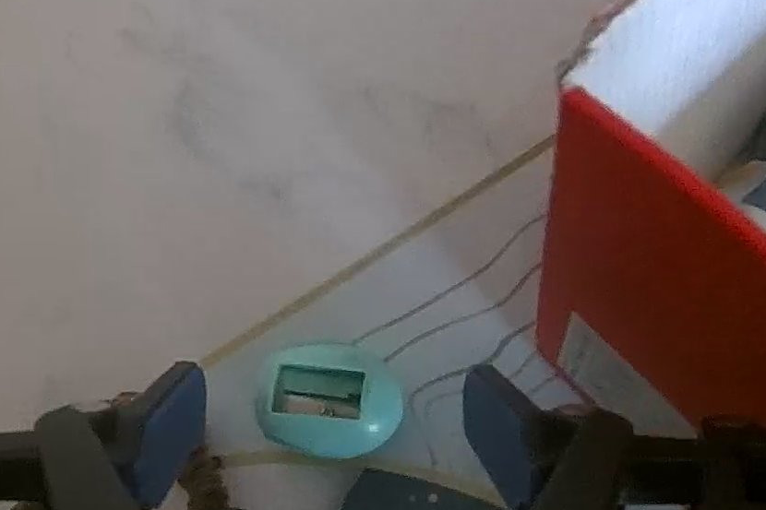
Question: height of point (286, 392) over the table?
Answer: approximately 1.8 cm

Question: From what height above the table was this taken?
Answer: approximately 18.2 cm

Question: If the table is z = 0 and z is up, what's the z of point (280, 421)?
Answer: approximately 1.8 cm

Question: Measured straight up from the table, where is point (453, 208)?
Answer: approximately 0.0 cm

